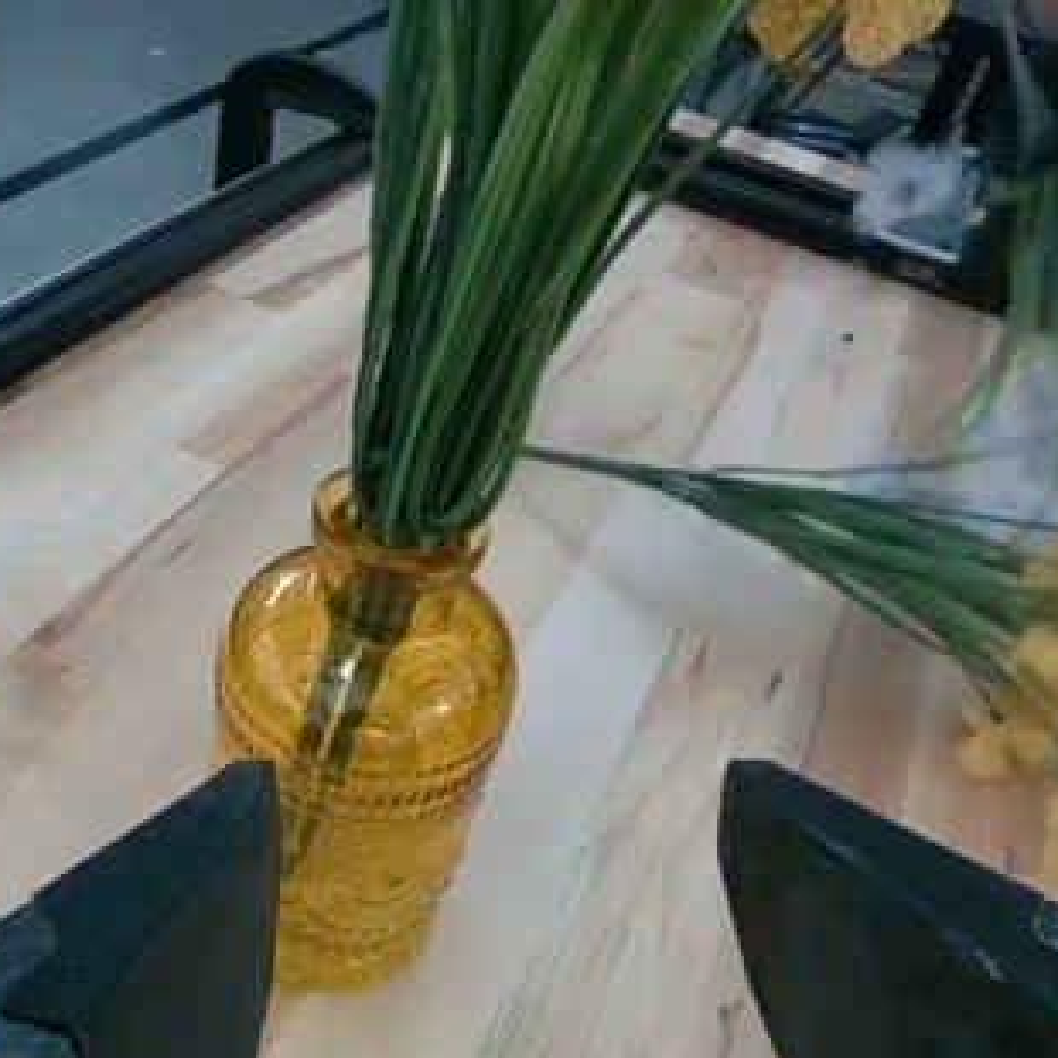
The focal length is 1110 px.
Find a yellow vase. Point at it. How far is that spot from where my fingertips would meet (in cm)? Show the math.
Where the fingertips would meet: pixel (502, 818), depth ≈ 11.0 cm
Yellow vase: pixel (370, 663), depth ≈ 21.7 cm
Forward = object depth - fingertip depth = 21.7 - 11.0 = 10.7 cm
Right of the fingertips ≈ -1.6 cm
Down from the fingertips ≈ -1.1 cm
Straight-line distance = √(forward² + right² + down²) = √(10.7² + (-1.6)² + (-1.1)²) = 10.9 cm
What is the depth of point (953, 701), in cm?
39.4
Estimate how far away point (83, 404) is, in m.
0.435
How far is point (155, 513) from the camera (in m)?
0.394
